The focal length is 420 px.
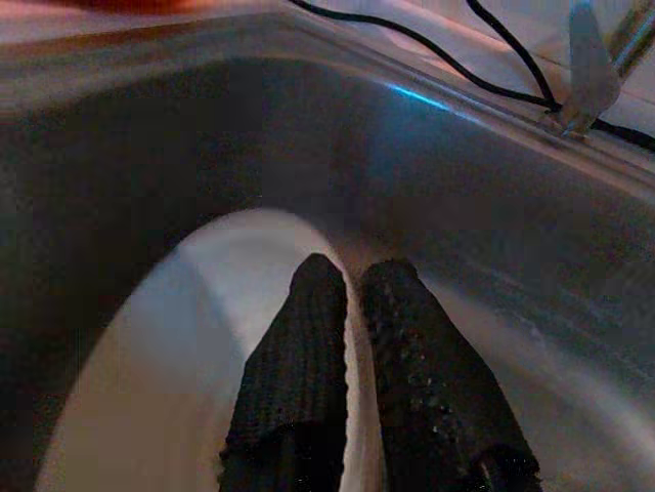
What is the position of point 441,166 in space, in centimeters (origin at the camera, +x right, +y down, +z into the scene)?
(9.2, -5.9, 32.2)

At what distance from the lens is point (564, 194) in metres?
0.301

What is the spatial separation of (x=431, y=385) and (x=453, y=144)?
11.03 inches

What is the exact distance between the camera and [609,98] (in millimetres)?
278

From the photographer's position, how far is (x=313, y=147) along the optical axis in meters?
0.320

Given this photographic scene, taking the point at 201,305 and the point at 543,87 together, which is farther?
the point at 543,87

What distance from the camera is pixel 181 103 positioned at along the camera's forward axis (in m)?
0.226

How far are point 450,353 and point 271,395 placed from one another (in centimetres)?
2.9

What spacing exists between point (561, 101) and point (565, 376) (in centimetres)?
23.4

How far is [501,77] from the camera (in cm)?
34.6

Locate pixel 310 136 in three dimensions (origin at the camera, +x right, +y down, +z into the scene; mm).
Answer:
(-11, -80, 315)

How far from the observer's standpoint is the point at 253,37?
0.291m

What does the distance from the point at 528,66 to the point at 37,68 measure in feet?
1.096

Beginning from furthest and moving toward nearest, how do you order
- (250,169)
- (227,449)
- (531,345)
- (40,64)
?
(531,345), (250,169), (40,64), (227,449)

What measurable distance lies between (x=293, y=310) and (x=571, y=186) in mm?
295

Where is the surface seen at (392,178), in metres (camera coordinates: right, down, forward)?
(0.056, -0.051, 0.338)

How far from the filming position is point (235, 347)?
7.66 inches

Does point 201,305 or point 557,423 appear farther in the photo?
point 557,423

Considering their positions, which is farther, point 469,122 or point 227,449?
point 469,122

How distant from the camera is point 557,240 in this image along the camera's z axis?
0.318 m

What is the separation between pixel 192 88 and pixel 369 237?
0.654 ft

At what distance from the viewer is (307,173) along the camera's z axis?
329 mm

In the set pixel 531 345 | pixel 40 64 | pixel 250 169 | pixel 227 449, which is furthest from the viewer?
pixel 531 345
